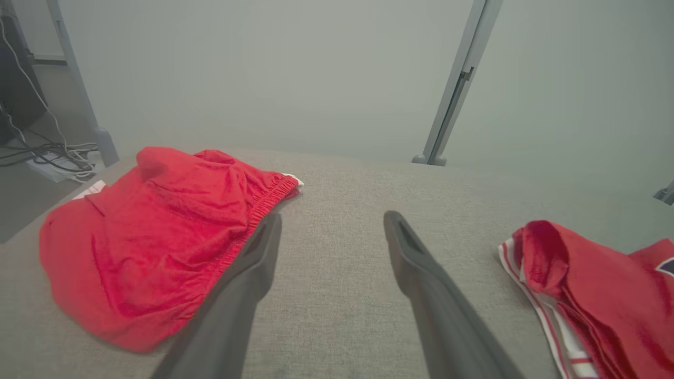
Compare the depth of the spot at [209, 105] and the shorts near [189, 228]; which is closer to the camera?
The shorts near [189, 228].

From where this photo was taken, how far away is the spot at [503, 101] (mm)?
745 mm.

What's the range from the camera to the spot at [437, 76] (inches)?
27.3 in.

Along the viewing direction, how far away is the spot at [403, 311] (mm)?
207 mm.

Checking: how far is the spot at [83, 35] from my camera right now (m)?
0.595 m.

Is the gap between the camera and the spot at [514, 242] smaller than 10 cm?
Nope.

